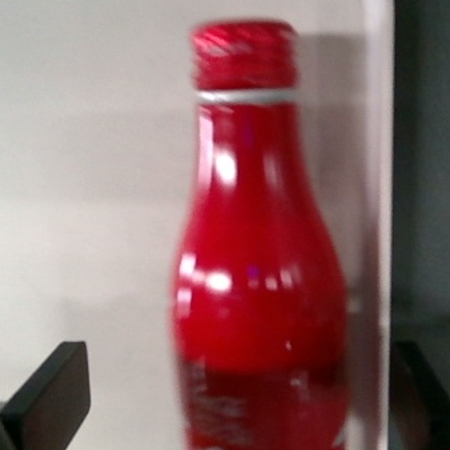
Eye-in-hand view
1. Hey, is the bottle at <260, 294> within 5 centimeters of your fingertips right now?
Yes
